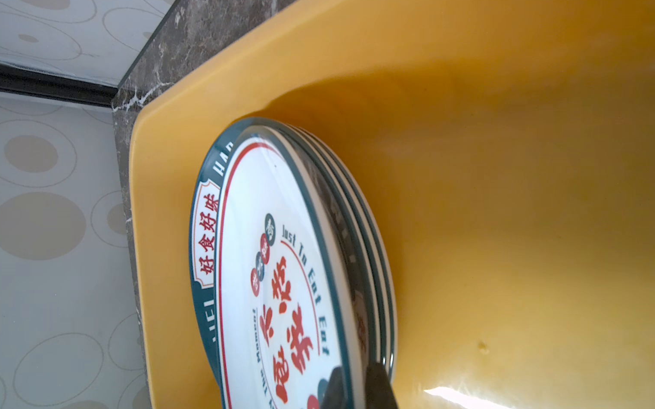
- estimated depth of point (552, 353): 0.104 meters
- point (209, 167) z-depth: 0.218 meters
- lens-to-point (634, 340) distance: 0.086 meters
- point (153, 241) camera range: 0.247 meters
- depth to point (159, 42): 0.377 meters
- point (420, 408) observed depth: 0.147 meters
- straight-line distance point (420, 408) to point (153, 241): 0.224 meters
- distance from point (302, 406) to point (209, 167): 0.157 meters
